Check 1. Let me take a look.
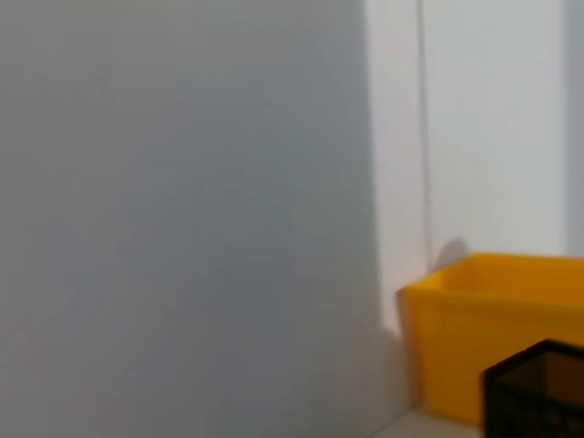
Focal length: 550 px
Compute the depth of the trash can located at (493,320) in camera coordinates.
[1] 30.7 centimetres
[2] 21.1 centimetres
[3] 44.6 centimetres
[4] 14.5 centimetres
[3]

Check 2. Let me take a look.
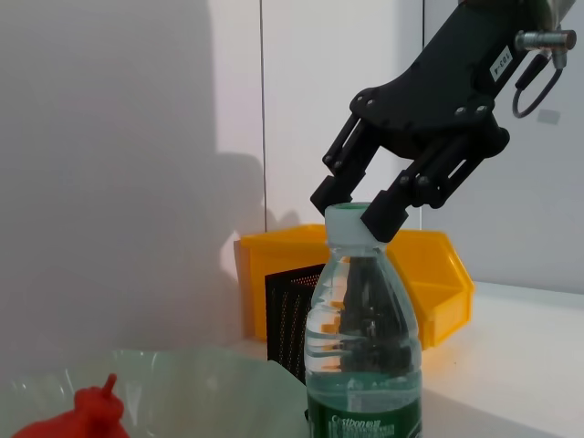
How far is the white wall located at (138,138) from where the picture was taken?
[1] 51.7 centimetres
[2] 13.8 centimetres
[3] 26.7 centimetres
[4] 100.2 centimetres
[1]

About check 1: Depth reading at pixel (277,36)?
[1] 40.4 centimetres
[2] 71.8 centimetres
[1]

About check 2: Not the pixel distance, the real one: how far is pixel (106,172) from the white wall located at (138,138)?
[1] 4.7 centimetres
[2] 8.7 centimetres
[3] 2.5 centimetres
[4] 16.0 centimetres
[1]

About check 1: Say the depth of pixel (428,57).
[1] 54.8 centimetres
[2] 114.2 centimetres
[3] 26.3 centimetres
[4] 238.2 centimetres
[1]

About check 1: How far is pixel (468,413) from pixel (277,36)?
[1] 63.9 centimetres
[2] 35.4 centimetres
[2]

